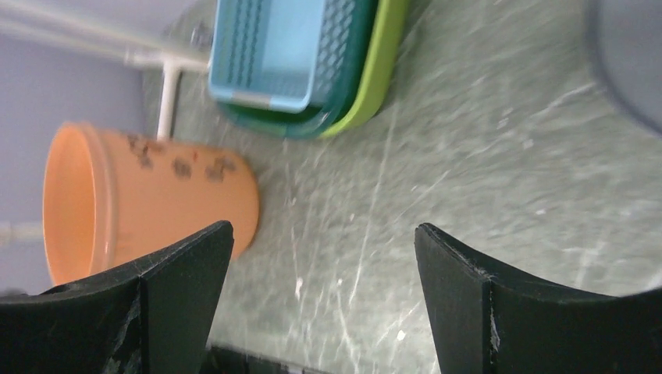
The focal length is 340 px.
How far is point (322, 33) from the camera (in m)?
0.336
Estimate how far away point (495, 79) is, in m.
0.351
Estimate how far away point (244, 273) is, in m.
0.606
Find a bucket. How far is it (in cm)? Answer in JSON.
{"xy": [156, 202], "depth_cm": 42.5}
